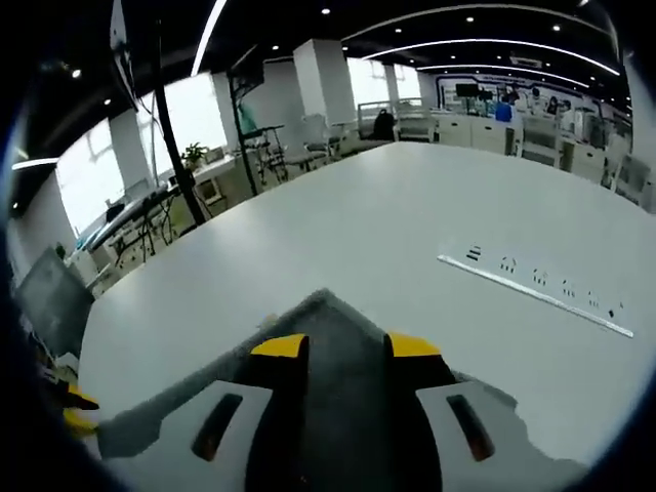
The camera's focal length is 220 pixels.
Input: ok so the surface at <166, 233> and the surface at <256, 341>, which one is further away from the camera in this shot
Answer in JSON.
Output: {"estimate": "surface at <166, 233>"}
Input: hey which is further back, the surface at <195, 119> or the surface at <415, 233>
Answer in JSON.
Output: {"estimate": "surface at <195, 119>"}
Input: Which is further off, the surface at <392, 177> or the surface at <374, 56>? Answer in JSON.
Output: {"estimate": "surface at <374, 56>"}
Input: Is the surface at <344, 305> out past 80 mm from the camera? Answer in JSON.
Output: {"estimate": true}
